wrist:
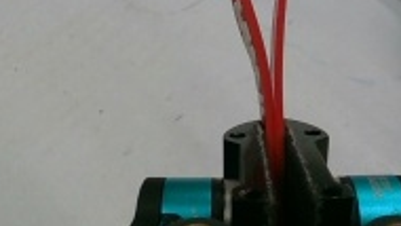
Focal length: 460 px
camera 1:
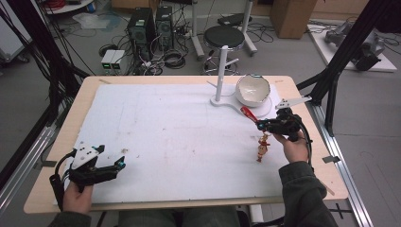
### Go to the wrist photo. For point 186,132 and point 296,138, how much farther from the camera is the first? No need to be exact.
Point 186,132 is farther from the camera than point 296,138 by 14cm.

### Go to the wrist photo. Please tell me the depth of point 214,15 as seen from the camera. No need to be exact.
The scene depth at point 214,15 is 28cm.

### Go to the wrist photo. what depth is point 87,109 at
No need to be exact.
The range from the camera to point 87,109 is 26cm.

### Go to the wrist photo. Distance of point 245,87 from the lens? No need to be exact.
The picture puts point 245,87 at a depth of 25cm.

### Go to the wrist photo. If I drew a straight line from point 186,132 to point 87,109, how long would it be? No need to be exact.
distance from point 186,132 to point 87,109 is roughly 6cm

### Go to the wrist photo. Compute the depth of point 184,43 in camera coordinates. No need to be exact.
Point 184,43 appears at a camera distance of 27cm.

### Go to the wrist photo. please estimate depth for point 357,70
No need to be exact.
The range from the camera to point 357,70 is 24cm.

